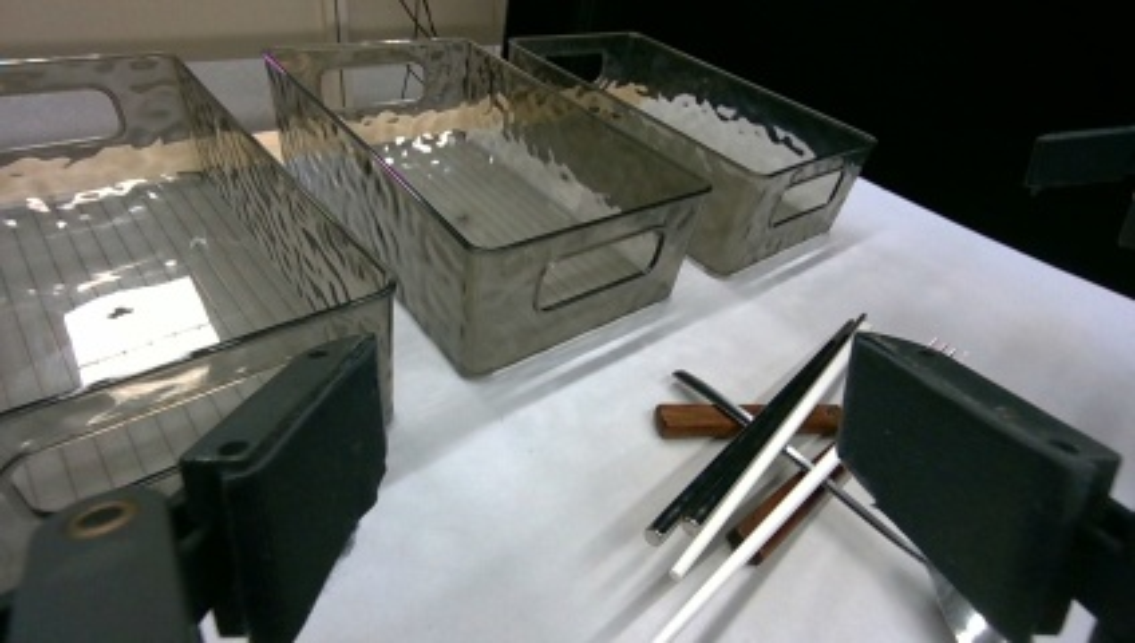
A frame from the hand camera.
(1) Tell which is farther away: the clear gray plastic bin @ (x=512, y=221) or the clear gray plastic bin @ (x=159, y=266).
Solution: the clear gray plastic bin @ (x=512, y=221)
